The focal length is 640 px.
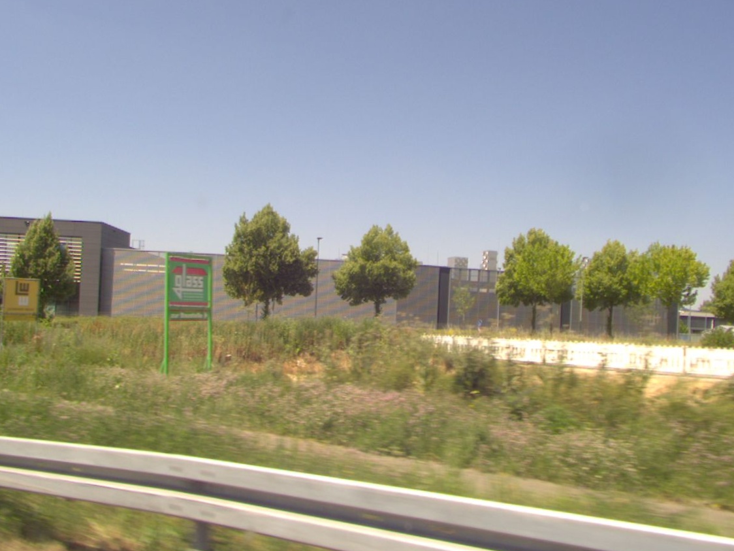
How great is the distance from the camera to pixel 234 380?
14943mm

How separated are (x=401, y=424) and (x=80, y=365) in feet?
35.2

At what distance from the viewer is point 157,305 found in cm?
6964

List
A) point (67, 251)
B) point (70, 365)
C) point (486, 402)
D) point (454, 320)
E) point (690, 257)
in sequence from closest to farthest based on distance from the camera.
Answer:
1. point (486, 402)
2. point (70, 365)
3. point (67, 251)
4. point (690, 257)
5. point (454, 320)

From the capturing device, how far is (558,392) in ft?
38.8

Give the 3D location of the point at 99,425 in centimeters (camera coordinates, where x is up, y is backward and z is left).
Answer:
(-153, -671, 286)

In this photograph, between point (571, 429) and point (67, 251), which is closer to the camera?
point (571, 429)

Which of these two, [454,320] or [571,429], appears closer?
[571,429]

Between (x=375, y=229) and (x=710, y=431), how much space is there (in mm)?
49114

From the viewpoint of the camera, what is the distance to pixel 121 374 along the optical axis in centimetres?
1642

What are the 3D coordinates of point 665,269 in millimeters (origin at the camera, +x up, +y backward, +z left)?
(488, -59440, -27110)

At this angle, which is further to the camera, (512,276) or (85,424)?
(512,276)

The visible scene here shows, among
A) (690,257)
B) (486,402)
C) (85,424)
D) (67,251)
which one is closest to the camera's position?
(85,424)

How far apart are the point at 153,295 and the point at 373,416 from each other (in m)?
62.3

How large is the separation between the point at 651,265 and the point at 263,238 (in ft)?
124

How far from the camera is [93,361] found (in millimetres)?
18356

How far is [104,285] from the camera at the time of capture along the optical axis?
6937 centimetres

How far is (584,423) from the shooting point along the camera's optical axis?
11.2m

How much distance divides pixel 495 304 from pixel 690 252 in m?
21.8

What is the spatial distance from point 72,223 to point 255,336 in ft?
139

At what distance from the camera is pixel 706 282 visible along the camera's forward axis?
60.5 metres

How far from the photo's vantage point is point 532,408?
467 inches

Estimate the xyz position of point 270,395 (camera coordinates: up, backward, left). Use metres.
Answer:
(-2.53, -13.84, 2.11)
